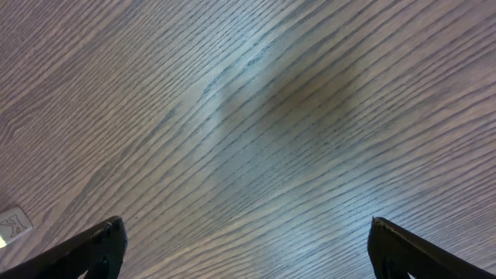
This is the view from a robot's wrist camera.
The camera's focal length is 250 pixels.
- camera range to the wooden block: 27.1cm
- end effector lateral offset to the wooden block: Left 25.0cm
